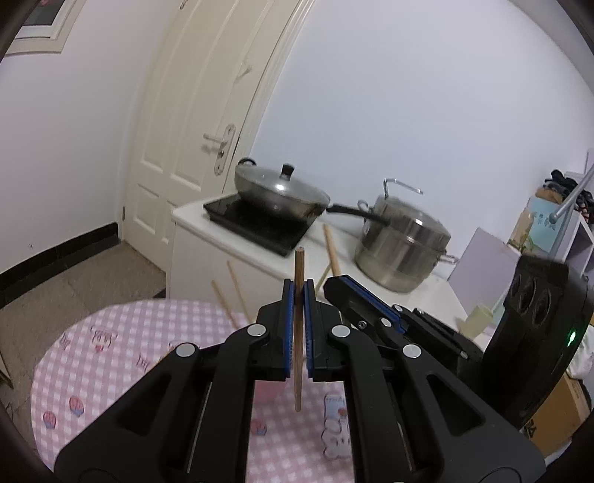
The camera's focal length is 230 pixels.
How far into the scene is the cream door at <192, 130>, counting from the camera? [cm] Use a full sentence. From the lens, the cream door at <192, 130> is about 100.7 cm away.
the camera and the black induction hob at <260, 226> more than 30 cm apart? Yep.
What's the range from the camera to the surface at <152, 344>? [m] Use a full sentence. From the viewpoint of this photo, the surface at <152, 344> is 0.288 m away.
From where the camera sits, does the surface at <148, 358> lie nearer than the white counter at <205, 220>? Yep.
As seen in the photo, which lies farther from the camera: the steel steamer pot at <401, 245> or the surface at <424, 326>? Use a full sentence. Of the two, the steel steamer pot at <401, 245> and the surface at <424, 326>, the farther is the steel steamer pot at <401, 245>.
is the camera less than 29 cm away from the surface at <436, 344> Yep.
